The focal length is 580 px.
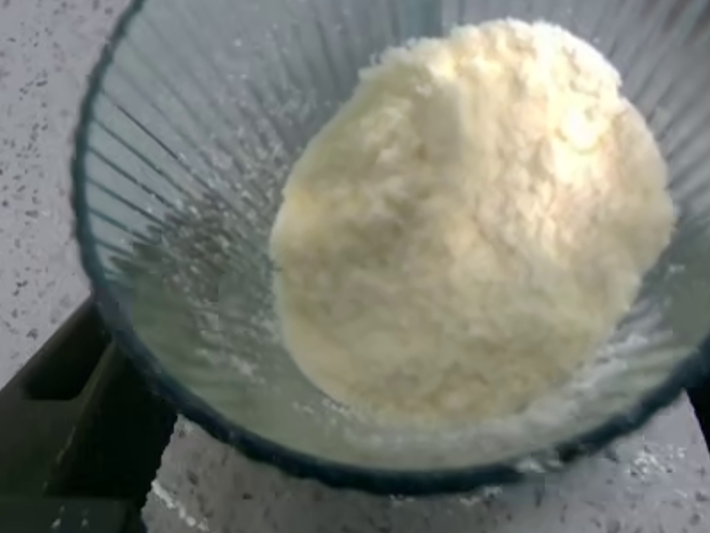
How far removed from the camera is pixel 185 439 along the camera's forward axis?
0.554ft

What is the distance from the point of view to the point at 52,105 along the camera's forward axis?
21.1cm

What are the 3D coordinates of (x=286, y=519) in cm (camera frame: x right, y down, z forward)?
(-1.8, 6.9, 15.8)

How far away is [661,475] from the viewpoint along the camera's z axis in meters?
0.148

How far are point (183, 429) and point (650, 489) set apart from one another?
129 mm

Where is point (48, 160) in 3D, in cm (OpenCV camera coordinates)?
(-10.8, -3.7, 20.4)

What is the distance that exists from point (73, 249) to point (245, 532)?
0.347 feet

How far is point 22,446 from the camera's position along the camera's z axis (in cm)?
7.1

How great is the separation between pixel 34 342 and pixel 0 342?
1.2 centimetres

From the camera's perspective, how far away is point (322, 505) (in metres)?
0.158

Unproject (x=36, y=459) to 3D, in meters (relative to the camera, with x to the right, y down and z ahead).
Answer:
(-0.038, 0.023, 0.070)

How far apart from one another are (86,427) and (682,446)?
14.5cm

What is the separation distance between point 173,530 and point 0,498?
0.109m

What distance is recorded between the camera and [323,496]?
0.159 m

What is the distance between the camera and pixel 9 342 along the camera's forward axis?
186 millimetres

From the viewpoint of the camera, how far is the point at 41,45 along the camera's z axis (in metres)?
0.220

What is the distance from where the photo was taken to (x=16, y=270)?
0.193 m
